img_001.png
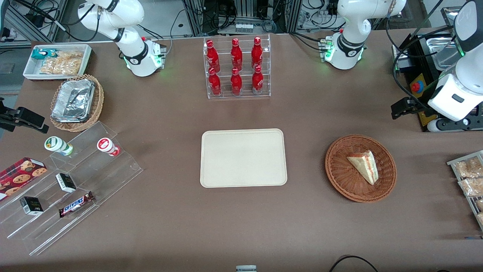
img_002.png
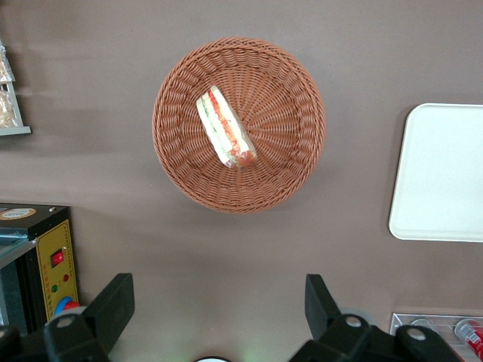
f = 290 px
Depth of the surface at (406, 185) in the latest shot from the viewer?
approximately 56.6 cm
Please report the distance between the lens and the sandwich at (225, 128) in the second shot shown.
approximately 45.3 cm
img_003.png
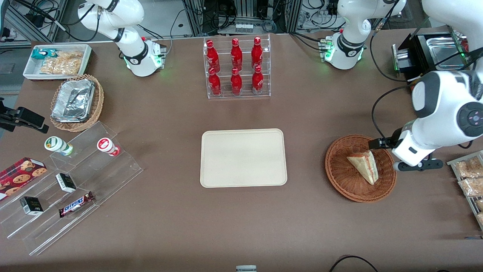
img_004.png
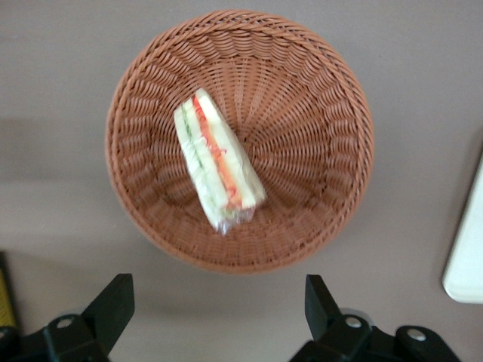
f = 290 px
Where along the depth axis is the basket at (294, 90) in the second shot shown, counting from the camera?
approximately 50.8 cm
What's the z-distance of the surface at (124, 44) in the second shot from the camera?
approximately 51.6 cm
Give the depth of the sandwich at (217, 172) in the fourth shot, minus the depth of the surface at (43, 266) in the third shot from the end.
-25.0 cm
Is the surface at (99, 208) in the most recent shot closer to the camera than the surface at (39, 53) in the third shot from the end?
yes
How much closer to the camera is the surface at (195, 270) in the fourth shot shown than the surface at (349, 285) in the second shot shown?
19.3 cm
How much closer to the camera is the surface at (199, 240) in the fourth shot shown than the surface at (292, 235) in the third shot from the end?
22.0 cm
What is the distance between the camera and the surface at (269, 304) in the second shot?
approximately 64.6 cm
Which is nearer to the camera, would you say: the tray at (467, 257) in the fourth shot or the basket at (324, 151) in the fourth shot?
the basket
